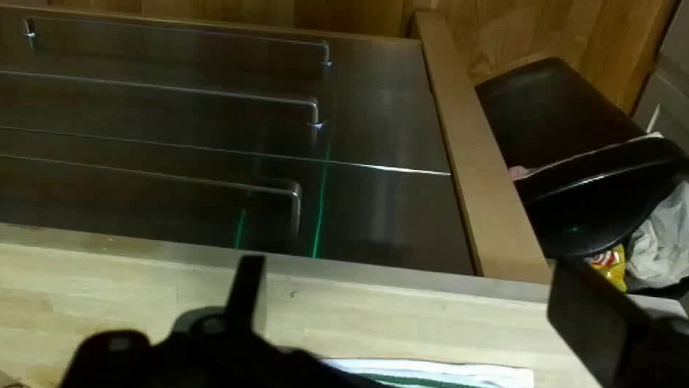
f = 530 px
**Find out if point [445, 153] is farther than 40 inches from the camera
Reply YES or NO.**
NO

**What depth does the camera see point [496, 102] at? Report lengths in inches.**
42.5

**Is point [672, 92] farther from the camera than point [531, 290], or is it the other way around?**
point [672, 92]

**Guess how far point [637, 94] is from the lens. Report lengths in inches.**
48.4

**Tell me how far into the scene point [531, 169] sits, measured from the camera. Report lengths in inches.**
33.8

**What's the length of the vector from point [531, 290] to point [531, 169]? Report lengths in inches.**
20.0

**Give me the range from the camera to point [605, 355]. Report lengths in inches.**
5.3

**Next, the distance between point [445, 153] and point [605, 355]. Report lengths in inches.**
19.4

